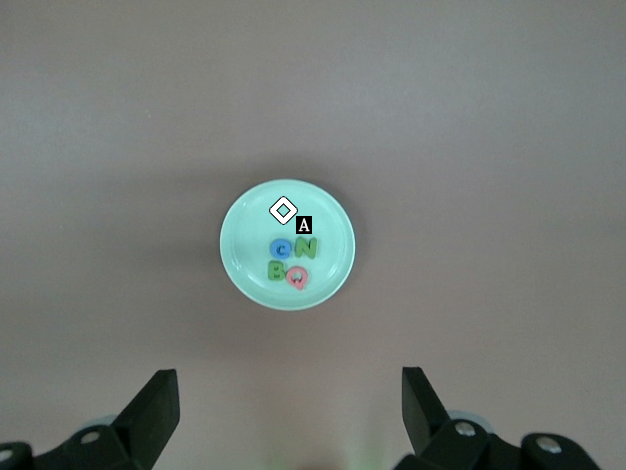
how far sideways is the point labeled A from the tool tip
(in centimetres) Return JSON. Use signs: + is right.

{"right_cm": -3.1}

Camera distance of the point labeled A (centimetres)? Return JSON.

{"result_cm": 56.3}

